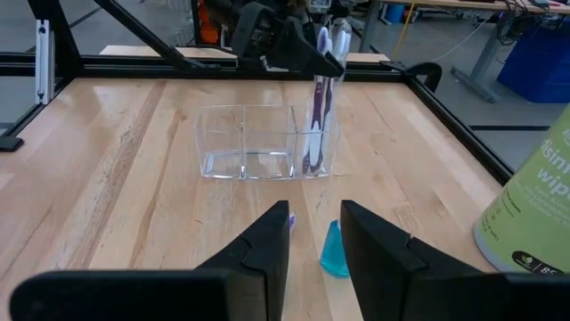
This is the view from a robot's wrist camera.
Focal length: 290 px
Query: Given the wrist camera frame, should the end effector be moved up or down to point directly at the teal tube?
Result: down
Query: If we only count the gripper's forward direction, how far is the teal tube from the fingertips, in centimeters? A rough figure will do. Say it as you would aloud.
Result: fifteen centimetres
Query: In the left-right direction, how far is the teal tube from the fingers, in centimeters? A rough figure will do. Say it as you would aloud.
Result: right: four centimetres
